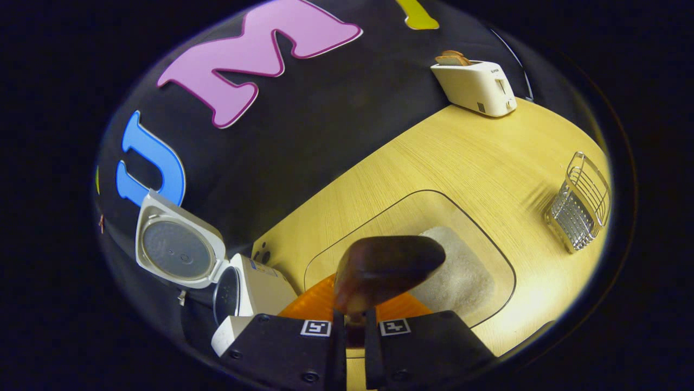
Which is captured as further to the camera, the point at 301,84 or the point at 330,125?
the point at 330,125

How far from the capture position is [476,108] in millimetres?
290

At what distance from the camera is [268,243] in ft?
1.788

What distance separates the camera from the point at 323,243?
0.394 m

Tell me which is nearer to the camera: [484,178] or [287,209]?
[484,178]

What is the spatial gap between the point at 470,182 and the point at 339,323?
0.307 m

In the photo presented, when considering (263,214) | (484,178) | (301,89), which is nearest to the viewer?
(484,178)

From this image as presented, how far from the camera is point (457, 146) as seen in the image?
0.313m

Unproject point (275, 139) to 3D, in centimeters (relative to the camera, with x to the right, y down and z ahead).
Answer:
(-15.9, -15.0, 33.3)

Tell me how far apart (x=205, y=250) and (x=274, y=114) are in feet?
1.149

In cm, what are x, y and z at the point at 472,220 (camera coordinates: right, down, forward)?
(19.0, 3.4, 21.6)

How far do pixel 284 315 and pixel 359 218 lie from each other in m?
0.310

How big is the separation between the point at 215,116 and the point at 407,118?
1.514ft

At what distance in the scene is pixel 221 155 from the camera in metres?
0.299

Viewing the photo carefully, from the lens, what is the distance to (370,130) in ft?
1.323

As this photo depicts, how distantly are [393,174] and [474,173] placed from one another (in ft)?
0.610

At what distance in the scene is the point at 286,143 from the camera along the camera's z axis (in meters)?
0.354

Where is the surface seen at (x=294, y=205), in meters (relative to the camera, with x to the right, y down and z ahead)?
(-0.169, 0.018, 0.524)

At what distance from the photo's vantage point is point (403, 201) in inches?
12.92

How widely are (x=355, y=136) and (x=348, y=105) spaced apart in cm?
9.4

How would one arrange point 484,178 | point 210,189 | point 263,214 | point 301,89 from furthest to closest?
point 263,214
point 210,189
point 301,89
point 484,178

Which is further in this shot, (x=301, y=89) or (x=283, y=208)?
(x=283, y=208)

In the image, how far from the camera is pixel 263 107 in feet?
0.872
